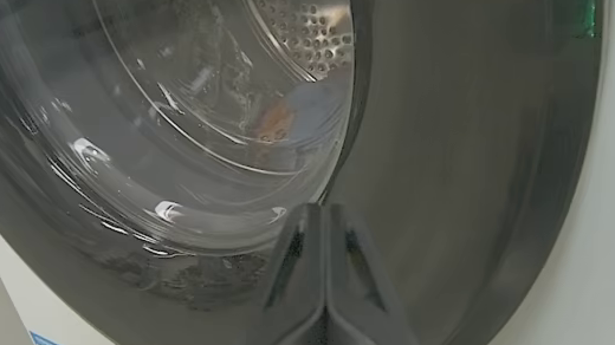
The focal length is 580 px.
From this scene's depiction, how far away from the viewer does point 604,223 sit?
0.24 meters

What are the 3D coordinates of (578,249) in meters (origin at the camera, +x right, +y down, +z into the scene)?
(0.118, 0.033, 0.253)

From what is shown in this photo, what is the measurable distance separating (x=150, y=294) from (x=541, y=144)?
0.842 ft

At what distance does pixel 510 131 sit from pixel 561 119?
17 millimetres

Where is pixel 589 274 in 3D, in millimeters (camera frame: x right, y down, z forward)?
(123, 44, 256)

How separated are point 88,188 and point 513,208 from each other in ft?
0.91

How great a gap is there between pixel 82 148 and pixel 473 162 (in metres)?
0.28

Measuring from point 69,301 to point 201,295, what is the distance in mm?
121

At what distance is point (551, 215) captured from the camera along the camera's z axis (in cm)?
21.8

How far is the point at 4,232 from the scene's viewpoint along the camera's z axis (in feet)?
1.34

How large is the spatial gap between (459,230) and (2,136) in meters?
0.31

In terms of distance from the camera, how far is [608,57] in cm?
20.8

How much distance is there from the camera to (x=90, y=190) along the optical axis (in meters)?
0.39

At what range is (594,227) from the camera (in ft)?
0.80

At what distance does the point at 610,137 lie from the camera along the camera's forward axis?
0.22m

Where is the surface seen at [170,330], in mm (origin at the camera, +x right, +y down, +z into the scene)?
(-83, 96, 363)

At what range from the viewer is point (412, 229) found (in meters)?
0.25

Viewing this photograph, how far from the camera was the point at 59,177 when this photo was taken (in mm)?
387
